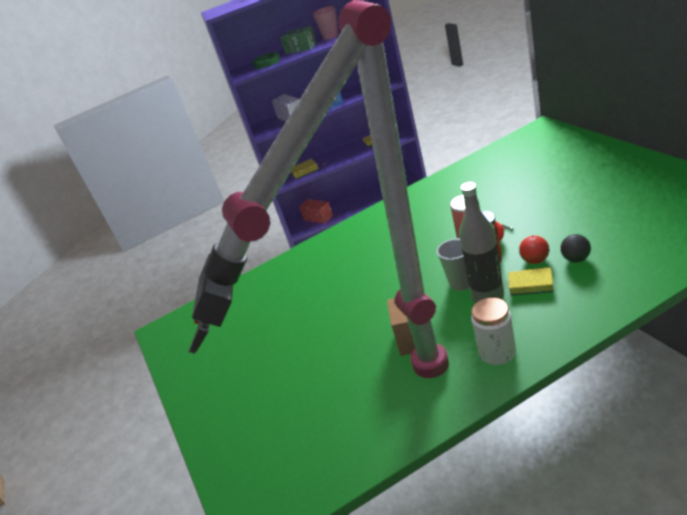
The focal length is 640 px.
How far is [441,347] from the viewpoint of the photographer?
1375 millimetres

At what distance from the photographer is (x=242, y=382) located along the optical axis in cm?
149.8

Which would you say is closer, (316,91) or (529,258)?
(316,91)

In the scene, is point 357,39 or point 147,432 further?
point 147,432

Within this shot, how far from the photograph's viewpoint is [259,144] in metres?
2.781

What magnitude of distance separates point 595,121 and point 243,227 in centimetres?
141.5

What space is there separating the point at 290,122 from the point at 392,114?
0.611ft

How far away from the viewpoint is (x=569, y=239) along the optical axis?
1508 millimetres

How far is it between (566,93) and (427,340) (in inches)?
43.56

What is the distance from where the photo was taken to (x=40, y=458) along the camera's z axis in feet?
8.256

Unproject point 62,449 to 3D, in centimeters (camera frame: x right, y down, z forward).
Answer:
(-113.5, 77.6, 252.6)

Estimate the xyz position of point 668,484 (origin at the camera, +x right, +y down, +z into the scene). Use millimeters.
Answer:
(887, 623, 1807)

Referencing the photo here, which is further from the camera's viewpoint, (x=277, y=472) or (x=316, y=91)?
(x=277, y=472)

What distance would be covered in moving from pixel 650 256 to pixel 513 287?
31.3 cm

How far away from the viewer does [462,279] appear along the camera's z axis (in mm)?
1538

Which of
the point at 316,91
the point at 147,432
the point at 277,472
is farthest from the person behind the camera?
the point at 147,432

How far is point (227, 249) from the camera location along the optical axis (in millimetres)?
984

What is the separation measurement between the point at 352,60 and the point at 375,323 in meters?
0.737

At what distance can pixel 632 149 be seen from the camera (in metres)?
1.864

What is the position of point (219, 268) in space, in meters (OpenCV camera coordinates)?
(-0.195, 0.017, 0.993)

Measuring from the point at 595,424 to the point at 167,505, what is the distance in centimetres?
143.0

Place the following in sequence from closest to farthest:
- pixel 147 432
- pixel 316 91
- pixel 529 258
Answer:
pixel 316 91
pixel 529 258
pixel 147 432

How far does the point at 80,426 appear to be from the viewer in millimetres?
2608
